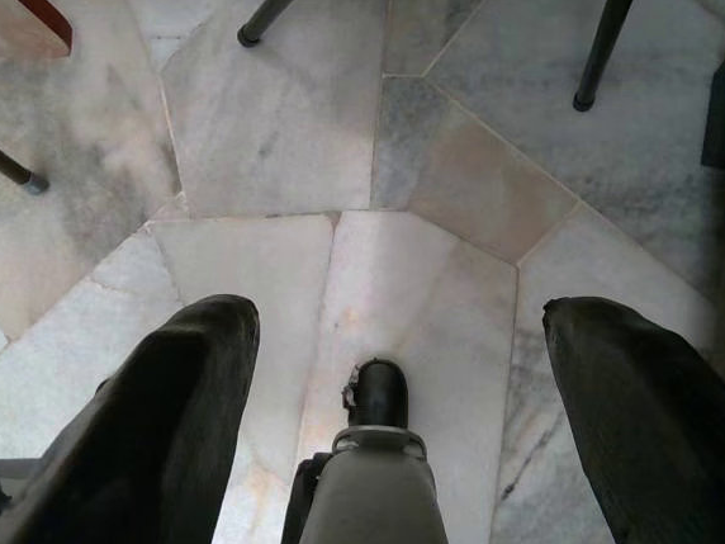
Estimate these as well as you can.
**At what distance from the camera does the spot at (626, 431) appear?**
Roughly 7.1 cm from the viewpoint.

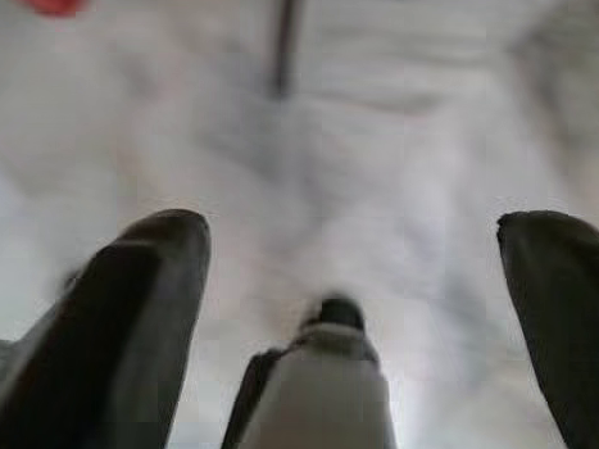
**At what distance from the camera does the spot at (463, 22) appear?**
Roughly 73.0 cm from the viewpoint.

